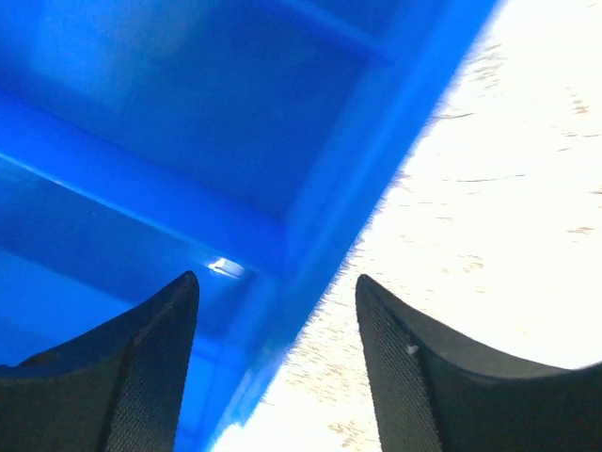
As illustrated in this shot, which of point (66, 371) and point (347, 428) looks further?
point (347, 428)

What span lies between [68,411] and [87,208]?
169 millimetres

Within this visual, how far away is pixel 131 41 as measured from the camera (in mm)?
180

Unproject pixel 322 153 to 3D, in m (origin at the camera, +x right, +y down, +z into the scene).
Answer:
(0.010, -0.034, 0.195)

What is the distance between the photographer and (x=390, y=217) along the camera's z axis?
0.695 feet

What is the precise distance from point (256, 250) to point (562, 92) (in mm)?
160

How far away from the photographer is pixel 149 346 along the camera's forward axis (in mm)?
96

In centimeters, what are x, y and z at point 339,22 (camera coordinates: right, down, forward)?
(1.6, -8.8, 17.5)

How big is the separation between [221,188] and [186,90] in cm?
4.8

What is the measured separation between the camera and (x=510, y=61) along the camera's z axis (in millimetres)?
188

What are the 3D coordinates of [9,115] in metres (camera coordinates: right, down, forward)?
(-0.126, -0.048, 0.168)

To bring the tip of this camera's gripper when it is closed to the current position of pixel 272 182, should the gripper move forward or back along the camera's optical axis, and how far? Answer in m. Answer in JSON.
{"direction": "forward", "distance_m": 0.050}

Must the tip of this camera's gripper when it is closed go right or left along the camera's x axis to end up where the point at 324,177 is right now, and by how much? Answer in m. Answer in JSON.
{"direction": "right", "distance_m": 0.020}

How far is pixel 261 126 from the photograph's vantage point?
190mm

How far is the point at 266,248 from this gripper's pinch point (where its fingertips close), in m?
0.025

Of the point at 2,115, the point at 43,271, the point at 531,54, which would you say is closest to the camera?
the point at 2,115

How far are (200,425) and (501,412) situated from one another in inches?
5.98

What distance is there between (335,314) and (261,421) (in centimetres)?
9.0

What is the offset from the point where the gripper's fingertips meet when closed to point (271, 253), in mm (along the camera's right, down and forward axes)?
(-4, -9, 20)

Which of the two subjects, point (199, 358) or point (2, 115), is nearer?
point (2, 115)

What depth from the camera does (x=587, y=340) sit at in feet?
0.785

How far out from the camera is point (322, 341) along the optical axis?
236 millimetres

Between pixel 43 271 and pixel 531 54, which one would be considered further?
pixel 43 271

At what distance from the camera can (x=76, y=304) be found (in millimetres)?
206

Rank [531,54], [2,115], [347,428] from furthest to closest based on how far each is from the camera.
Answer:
[347,428] → [531,54] → [2,115]

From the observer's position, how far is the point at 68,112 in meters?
0.190

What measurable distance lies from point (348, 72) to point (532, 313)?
0.169 m
